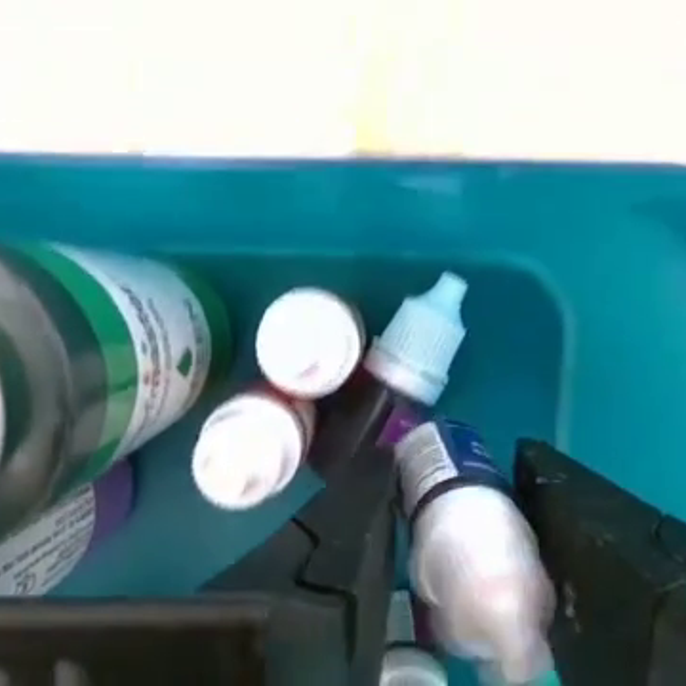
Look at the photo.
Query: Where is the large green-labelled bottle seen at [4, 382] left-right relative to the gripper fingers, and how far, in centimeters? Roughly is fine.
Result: 5 centimeters to the left or so.
